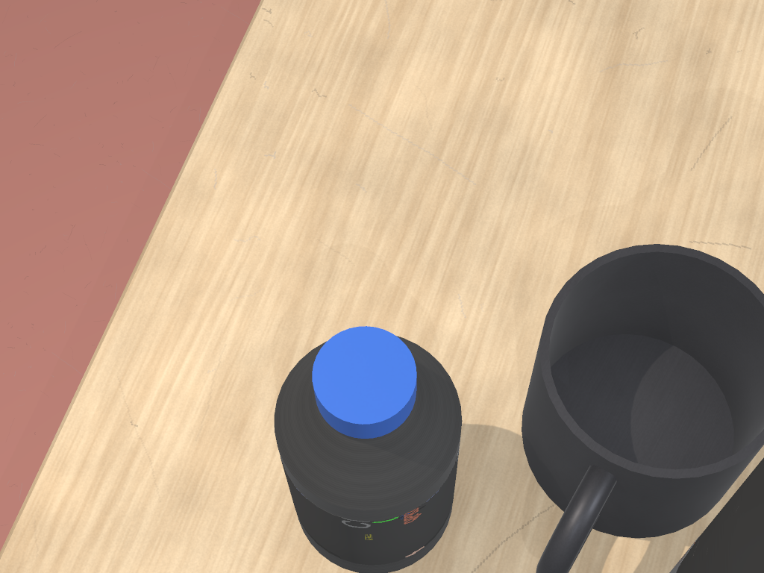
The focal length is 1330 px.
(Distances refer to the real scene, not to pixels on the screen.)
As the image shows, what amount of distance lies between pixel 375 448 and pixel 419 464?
0.017 m

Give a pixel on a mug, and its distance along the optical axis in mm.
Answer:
(644,395), 506 mm

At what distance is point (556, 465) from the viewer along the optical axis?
0.462m

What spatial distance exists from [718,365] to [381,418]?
0.579ft

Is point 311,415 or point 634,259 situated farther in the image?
point 634,259

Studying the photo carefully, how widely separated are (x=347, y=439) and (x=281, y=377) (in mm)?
129

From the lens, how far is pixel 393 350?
384 millimetres

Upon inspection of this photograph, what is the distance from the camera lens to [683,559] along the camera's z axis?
328 mm

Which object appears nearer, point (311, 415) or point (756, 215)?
point (311, 415)

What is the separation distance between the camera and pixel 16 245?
1334 millimetres

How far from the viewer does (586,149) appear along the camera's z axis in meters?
0.556

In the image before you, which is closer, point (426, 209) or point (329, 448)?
point (329, 448)

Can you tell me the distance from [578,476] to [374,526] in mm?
76

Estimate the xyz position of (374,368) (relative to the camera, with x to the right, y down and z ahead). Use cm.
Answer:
(-0.2, 2.3, 38.2)

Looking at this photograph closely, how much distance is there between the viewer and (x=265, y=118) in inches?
22.25

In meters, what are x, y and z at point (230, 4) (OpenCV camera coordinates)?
(-0.165, -0.307, 1.452)

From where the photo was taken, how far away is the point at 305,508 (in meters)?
0.435

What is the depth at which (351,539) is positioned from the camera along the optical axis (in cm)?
43.9
